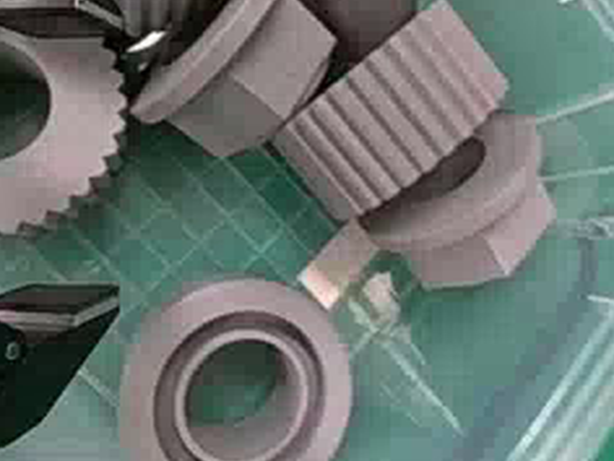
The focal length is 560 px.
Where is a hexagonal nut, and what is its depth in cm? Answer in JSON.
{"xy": [235, 115], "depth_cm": 23.2}
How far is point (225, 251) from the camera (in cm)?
29.1
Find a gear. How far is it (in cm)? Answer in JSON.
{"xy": [9, 100], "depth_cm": 26.1}
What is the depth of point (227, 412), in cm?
27.7
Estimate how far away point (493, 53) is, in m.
0.285
